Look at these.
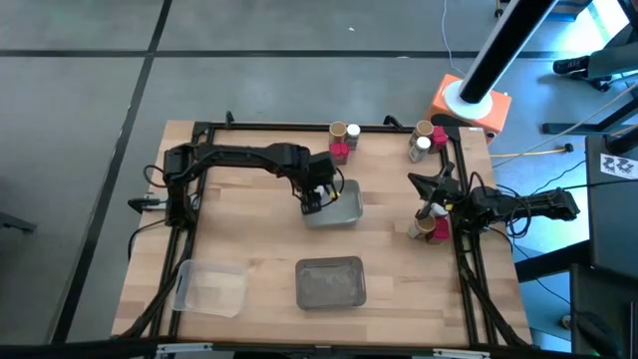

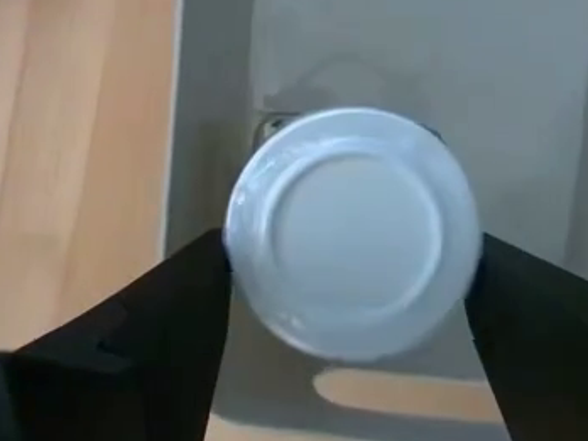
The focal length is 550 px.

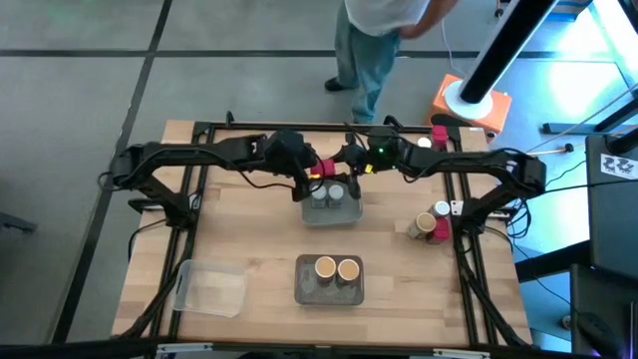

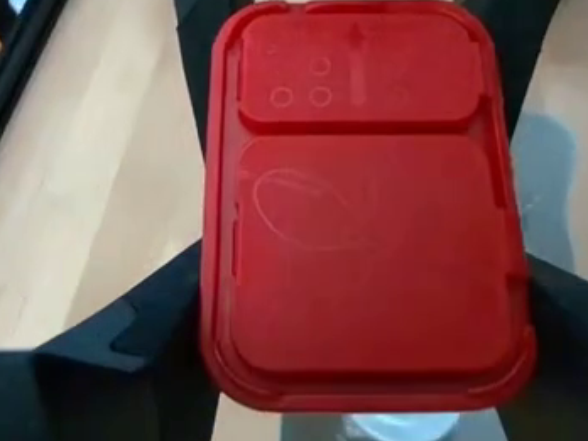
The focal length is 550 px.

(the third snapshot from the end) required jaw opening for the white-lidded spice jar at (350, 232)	43 mm.
